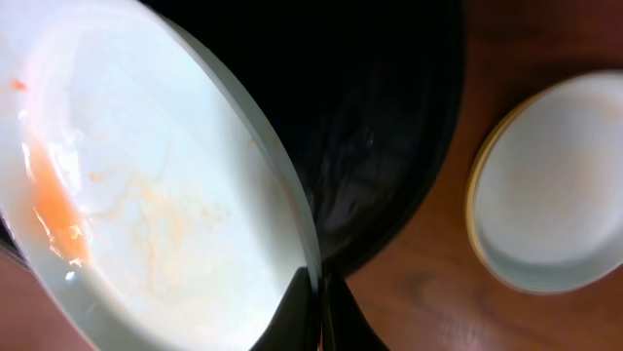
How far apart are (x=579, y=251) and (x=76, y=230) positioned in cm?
41.0

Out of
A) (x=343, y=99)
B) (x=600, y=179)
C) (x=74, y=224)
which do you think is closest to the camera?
(x=74, y=224)

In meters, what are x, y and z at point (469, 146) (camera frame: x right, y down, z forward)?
(0.135, -0.023, 0.263)

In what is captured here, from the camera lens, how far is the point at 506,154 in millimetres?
263

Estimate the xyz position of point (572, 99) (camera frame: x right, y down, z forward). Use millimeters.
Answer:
(213, -60, 252)

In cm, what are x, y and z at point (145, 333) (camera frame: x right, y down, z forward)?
(-8.7, 8.5, 16.7)

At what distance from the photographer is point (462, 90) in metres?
0.246

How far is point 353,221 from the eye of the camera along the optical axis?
0.871ft

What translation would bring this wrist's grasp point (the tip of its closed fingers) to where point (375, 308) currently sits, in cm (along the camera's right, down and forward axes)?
(6.4, 9.3, 20.6)

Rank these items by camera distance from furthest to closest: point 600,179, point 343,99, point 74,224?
1. point 600,179
2. point 343,99
3. point 74,224

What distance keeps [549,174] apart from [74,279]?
36.0 centimetres

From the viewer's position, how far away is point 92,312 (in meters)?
0.169

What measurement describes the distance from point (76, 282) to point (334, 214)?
17.6cm

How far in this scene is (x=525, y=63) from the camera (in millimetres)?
248

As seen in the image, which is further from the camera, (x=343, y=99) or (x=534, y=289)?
(x=534, y=289)

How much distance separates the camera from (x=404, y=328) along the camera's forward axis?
1.025 ft

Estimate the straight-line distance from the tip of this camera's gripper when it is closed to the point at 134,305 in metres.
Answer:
0.122

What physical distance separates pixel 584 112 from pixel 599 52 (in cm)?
4.8

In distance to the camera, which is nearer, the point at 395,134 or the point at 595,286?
the point at 395,134

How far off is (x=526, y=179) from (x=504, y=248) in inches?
2.59

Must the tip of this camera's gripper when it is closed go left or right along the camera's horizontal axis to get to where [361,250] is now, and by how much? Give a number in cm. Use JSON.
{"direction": "right", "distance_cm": 4.6}

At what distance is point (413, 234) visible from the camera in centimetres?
28.2

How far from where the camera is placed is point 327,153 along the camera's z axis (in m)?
0.246

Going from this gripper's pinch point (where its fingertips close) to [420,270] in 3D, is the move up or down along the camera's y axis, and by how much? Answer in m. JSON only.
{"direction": "down", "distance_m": 0.055}

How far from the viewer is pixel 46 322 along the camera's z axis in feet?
0.849

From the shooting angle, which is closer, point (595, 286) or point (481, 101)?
point (481, 101)

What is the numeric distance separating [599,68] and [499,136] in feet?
0.333
